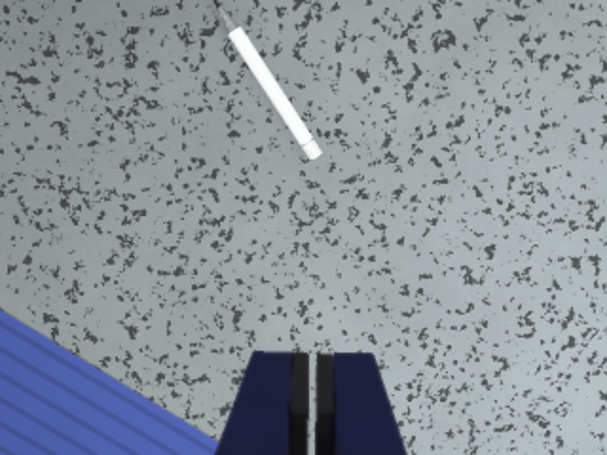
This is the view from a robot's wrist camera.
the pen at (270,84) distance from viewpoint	36.8 cm
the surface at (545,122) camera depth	38.0 cm
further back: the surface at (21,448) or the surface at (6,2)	the surface at (21,448)
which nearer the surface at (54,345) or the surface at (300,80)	the surface at (300,80)
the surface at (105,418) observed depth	124.2 cm
